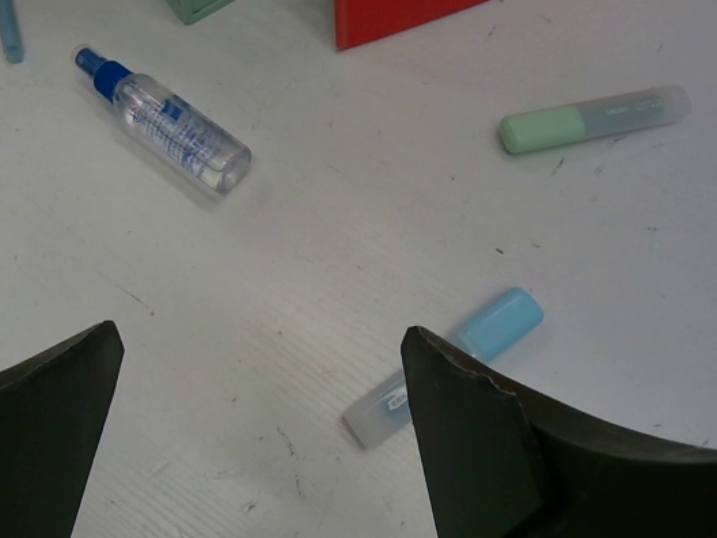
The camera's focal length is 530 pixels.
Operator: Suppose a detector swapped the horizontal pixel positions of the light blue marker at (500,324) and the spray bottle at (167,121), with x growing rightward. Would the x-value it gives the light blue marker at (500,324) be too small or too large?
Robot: too small
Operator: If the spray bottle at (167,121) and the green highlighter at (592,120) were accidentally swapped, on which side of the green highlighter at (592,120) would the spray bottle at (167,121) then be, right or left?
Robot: right
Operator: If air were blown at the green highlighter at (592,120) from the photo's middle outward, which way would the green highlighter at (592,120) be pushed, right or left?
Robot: right
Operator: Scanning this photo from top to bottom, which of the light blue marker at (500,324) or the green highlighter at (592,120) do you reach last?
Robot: the light blue marker
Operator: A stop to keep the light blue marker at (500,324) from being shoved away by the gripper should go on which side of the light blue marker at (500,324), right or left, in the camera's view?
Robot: right
